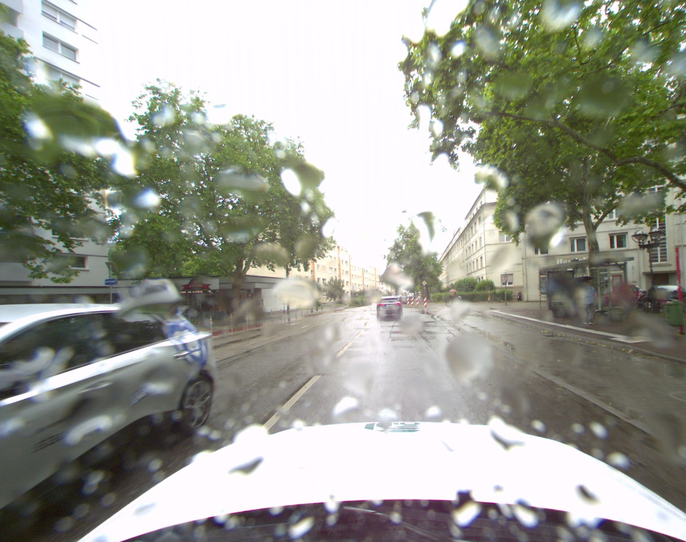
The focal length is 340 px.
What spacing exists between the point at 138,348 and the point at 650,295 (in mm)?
19670

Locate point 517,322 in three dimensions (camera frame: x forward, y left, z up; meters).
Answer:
(15.17, -8.46, -2.40)

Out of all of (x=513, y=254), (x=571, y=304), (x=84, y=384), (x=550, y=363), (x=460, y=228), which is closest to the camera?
(x=84, y=384)

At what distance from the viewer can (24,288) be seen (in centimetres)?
3168

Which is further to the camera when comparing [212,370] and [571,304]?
[571,304]

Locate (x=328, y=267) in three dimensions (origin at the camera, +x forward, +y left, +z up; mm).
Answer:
(78565, 2757, 724)

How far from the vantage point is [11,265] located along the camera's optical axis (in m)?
31.0

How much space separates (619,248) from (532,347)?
102ft

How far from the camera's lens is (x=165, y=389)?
3626 millimetres

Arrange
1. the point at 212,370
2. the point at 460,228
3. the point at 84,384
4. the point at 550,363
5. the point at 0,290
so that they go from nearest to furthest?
1. the point at 84,384
2. the point at 212,370
3. the point at 550,363
4. the point at 0,290
5. the point at 460,228

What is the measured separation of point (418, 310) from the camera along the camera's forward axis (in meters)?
39.0

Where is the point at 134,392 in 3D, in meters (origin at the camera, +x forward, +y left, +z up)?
(3.15, 1.78, -1.05)

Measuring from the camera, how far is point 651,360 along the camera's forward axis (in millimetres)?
6276

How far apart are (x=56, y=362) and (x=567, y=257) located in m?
39.5

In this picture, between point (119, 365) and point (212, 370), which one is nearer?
point (119, 365)

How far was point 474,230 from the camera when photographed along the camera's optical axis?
54126mm

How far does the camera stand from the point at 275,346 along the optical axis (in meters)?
11.2

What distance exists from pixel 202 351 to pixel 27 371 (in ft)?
6.19

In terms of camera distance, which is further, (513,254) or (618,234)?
(513,254)

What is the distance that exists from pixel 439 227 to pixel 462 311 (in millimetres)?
44773

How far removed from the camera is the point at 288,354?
9452 millimetres

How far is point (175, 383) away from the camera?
3738 mm

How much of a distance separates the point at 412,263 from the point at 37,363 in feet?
200
